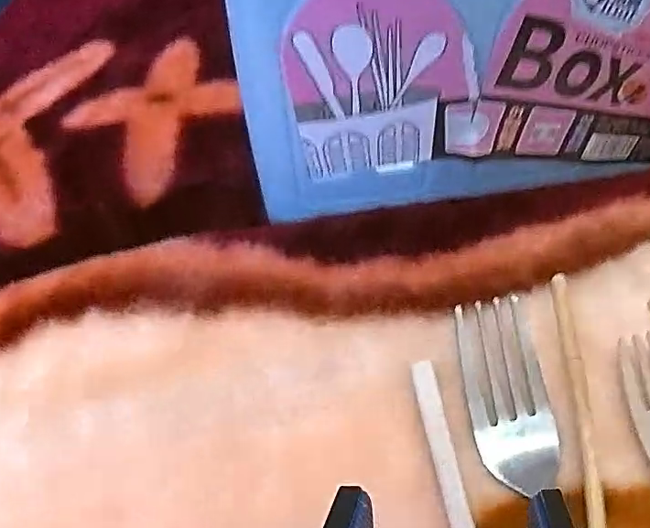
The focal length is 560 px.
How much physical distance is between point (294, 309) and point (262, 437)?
0.04m

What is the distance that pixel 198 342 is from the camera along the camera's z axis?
16.8 centimetres

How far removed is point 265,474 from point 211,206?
10.4 centimetres

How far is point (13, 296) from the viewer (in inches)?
7.40

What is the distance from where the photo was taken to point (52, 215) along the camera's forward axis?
216mm

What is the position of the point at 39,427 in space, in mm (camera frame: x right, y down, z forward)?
(-92, 46, 157)

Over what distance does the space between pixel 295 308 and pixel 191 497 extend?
6.3cm

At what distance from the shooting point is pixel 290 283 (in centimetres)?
17.8

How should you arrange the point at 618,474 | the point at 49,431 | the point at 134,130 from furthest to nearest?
the point at 134,130
the point at 49,431
the point at 618,474

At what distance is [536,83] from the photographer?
0.539 feet

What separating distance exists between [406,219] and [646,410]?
10.1 cm

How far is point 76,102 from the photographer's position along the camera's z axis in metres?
0.26

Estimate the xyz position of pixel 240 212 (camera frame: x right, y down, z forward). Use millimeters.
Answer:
(-31, -19, 206)

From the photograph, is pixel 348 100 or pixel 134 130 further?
pixel 134 130

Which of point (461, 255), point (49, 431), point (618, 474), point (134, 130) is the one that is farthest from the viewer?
point (134, 130)

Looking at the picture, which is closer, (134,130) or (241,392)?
(241,392)

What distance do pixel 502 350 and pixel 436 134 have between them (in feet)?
0.23

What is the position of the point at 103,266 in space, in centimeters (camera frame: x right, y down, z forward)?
(-7.9, -0.1, 19.1)

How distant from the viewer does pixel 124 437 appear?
0.15 metres

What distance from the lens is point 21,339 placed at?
177 mm

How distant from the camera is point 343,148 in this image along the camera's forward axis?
7.00 inches

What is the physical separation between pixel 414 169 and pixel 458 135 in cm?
1.9
